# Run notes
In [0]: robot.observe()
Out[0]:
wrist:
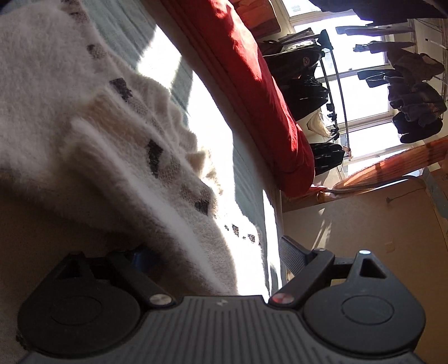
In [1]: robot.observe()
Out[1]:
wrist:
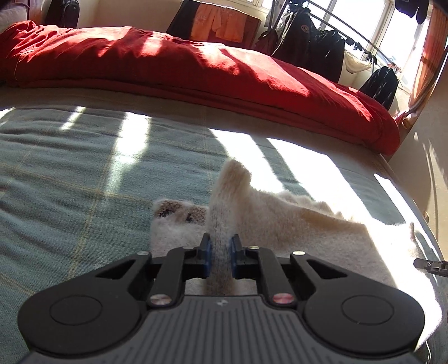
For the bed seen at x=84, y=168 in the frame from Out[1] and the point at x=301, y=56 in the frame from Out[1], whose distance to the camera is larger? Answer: the point at x=301, y=56 in the frame from Out[1]
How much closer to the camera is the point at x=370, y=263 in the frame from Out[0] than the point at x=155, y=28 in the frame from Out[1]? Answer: 136.6 centimetres
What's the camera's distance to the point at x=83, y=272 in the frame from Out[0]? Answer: 6.8 centimetres
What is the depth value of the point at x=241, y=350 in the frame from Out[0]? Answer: 4.0 centimetres
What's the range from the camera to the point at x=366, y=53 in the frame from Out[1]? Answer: 162.3 centimetres
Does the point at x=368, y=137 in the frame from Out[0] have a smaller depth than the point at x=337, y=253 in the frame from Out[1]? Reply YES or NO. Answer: NO
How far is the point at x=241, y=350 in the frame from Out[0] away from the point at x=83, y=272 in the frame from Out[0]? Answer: 6.8 centimetres
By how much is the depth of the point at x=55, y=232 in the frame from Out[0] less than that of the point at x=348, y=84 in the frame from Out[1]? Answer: 190.0 centimetres
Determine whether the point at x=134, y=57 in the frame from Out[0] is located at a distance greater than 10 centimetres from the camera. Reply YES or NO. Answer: YES
